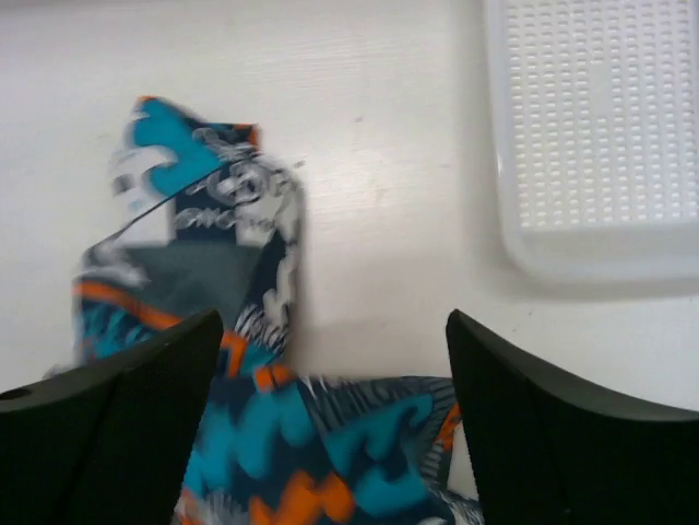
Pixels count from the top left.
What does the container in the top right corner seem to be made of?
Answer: It looks like it's made of plastic.
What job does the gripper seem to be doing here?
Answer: Handling or folding a cloth item
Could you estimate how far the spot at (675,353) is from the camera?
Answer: 41.0 cm from the camera.
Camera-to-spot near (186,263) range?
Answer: It's roughly 39.1 cm from the lens.
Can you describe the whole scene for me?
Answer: Two dark gripper fingers reach in from the bottom of the view over a white surface. A crumpled piece of patterned fabric in blue, orange, navy and white lies on the left and along the bottom. A white tray with a textured base sits at the upper right.
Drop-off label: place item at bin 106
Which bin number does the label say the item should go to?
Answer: Bin 106
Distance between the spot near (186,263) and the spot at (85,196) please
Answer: It's about 15.6 cm.
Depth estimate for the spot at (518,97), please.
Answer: Approximately 40.9 cm.
